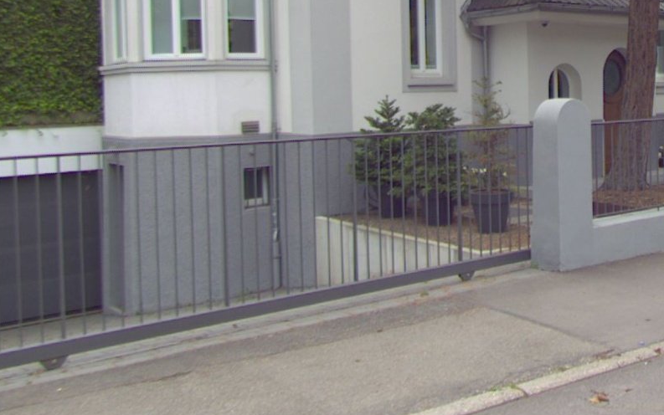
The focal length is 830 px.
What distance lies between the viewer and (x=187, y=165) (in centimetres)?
1356

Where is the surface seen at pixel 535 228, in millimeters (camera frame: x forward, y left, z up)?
(7674, -1896, -212)

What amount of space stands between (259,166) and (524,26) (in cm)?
494

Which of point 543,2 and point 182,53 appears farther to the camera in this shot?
point 182,53

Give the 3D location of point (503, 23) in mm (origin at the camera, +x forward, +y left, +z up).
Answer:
(13942, -2937, 3040)

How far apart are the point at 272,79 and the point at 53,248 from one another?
5087 mm

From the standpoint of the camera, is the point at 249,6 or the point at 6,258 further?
the point at 6,258

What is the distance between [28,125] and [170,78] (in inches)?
116

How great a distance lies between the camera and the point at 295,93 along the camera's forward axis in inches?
520

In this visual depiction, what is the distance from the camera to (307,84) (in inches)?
507

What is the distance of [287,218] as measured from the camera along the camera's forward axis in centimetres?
1375

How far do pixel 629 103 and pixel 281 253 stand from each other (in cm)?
597

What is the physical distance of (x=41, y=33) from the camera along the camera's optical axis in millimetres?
15389

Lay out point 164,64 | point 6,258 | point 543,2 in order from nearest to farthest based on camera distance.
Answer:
1. point 543,2
2. point 164,64
3. point 6,258

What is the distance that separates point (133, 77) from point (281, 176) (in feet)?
8.85

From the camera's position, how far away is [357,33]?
13101 millimetres

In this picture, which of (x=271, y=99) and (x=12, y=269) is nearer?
(x=271, y=99)

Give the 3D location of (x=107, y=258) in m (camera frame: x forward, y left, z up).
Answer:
(15.06, 3.59, -0.75)

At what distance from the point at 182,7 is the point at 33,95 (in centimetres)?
337

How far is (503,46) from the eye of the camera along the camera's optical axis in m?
14.0

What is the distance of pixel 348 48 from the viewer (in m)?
13.0

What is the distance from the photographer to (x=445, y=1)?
549 inches

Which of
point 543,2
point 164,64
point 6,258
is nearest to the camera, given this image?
point 543,2
